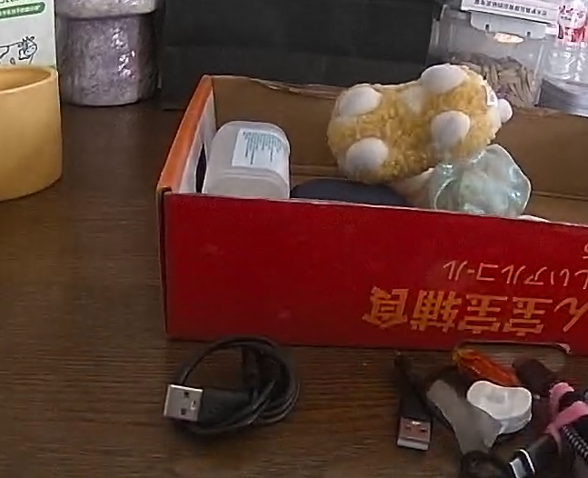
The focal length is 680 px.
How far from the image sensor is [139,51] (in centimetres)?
65.3

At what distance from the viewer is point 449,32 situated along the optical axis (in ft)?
2.08

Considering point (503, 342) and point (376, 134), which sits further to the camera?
point (376, 134)

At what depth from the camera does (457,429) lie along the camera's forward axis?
0.800 ft

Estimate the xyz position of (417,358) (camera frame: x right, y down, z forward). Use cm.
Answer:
(5.5, 5.3, 29.7)

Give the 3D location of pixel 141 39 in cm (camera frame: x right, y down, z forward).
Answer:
(-15.1, -20.1, 64.8)

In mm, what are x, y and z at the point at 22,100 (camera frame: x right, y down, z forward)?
(-174, -93, 410)

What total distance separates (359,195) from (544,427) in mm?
182

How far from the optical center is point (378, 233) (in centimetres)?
27.2

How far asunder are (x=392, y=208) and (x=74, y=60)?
483mm

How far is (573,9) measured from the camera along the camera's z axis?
0.68 m

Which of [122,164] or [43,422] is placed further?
[122,164]

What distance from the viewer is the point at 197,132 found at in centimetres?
36.7

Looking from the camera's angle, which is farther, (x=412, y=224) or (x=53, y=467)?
(x=412, y=224)

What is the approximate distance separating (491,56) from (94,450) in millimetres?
550

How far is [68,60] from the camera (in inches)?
25.32

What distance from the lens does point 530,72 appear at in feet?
2.12

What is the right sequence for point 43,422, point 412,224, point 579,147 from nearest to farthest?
point 43,422 < point 412,224 < point 579,147

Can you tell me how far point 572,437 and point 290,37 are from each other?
0.49 meters

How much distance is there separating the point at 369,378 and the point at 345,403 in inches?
0.83

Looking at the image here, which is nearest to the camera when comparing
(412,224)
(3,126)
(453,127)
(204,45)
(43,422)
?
(43,422)

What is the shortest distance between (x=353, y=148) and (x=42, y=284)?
188mm

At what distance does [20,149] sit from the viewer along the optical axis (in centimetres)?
42.2
